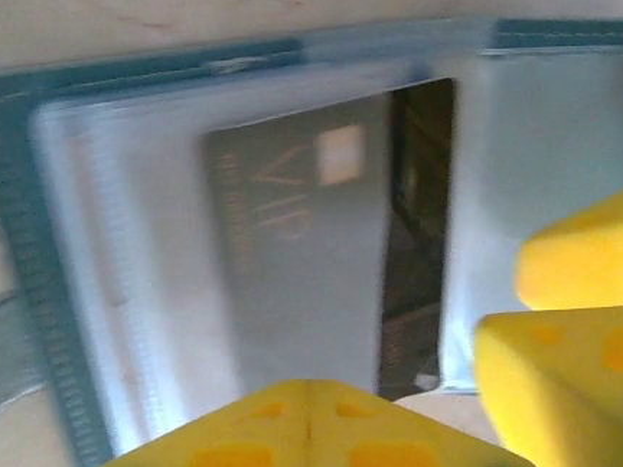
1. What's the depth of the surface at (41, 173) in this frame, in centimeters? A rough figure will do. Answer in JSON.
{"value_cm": 9}
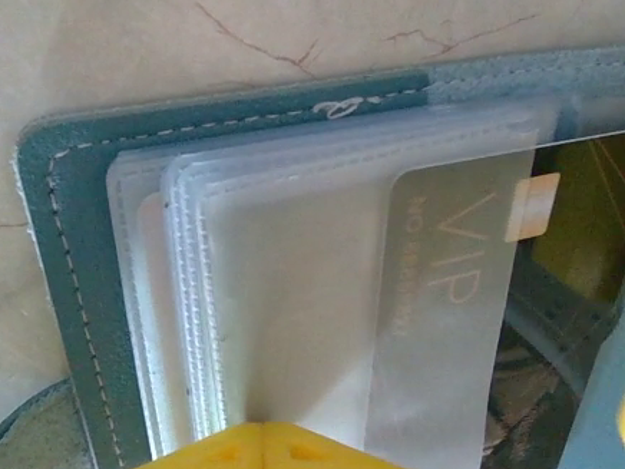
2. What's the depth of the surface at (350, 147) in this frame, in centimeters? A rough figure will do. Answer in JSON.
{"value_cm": 7}
